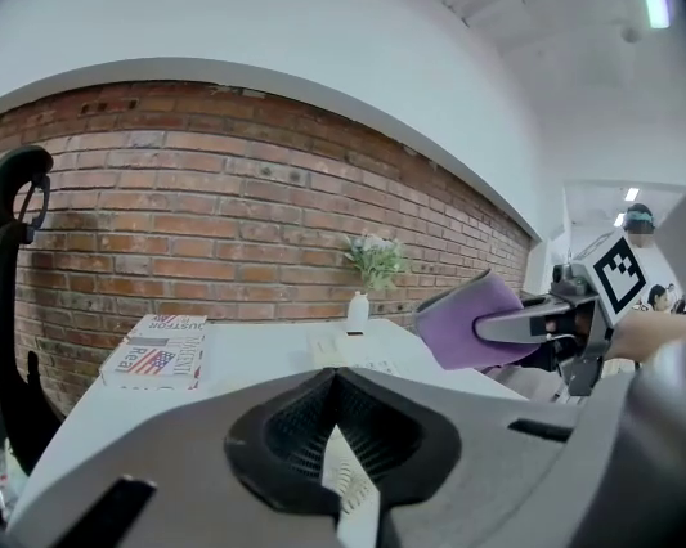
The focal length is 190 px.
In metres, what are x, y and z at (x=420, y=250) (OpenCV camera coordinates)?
(0.338, -0.104, 0.821)

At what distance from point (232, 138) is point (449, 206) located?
3.127 ft

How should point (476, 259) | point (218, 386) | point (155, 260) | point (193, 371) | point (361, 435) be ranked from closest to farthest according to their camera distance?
point (361, 435) < point (193, 371) < point (218, 386) < point (155, 260) < point (476, 259)

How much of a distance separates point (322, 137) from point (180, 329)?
0.673m

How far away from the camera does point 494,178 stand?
833 mm

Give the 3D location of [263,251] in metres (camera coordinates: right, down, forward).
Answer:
(-0.228, -0.065, 0.527)

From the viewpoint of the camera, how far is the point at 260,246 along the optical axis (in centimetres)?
52.2

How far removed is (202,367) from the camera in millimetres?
307

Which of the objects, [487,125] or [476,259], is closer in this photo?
[487,125]

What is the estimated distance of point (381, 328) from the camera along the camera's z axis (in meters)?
0.656

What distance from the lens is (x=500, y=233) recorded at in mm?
1222

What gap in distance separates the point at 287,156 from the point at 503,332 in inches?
24.74

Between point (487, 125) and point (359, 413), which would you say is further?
point (487, 125)

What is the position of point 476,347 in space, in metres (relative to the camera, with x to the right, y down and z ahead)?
(0.156, 0.085, 0.195)

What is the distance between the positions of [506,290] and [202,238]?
0.625 metres

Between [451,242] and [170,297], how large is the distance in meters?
1.165

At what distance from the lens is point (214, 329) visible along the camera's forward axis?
45.5 cm

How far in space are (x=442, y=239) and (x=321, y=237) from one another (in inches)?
24.38

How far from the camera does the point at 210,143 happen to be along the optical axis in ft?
1.328

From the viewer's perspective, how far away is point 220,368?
319 millimetres

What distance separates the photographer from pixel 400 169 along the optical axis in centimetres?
70.6

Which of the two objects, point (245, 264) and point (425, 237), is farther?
point (425, 237)

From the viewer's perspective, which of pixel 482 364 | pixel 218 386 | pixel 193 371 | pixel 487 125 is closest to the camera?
pixel 482 364
